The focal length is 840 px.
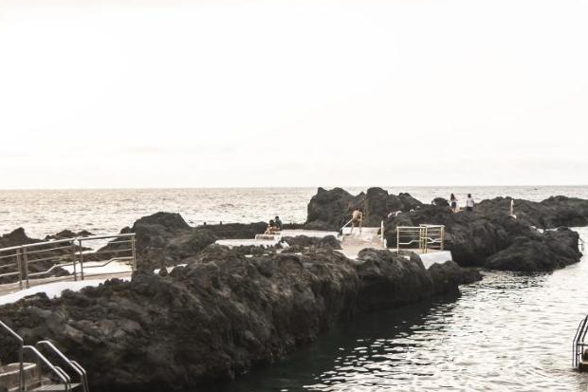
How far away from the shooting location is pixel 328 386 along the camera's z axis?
25.9 metres

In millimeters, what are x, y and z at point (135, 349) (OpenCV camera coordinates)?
(-4564, 4461, 24693)

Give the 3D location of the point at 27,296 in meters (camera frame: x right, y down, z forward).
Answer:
(-7.60, 2.92, 24.90)

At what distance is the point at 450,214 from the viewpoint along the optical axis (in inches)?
2607

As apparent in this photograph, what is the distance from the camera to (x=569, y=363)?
28.3 meters

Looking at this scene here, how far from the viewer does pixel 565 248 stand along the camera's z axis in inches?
2638

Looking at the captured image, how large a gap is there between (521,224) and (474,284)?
22677 millimetres

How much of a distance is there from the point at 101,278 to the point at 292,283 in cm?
795

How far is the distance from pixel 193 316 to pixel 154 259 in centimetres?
1162

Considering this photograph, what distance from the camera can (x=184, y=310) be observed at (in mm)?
26311

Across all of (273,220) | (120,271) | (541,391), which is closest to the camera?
(541,391)

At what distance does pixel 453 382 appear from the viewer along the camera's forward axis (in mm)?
25830

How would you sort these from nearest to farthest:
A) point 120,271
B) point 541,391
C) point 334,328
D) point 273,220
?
point 541,391 < point 120,271 < point 334,328 < point 273,220

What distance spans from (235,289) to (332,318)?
8.69 meters

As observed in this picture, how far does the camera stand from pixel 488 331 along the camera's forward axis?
35.4 m

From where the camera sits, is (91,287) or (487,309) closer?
(91,287)

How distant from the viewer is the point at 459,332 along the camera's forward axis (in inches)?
1394

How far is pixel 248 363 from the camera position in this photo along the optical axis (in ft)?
91.2

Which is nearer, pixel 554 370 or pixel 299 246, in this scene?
pixel 554 370

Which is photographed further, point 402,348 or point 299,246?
point 299,246

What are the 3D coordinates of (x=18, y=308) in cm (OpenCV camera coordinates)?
(-757, 312, 2396)

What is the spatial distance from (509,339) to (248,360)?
11.5 meters

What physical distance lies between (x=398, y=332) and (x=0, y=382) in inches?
751
